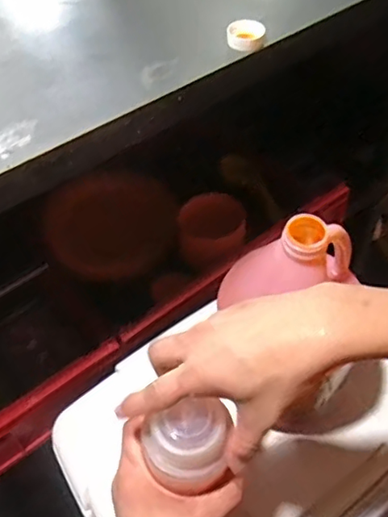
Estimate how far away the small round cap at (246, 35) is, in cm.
58.4
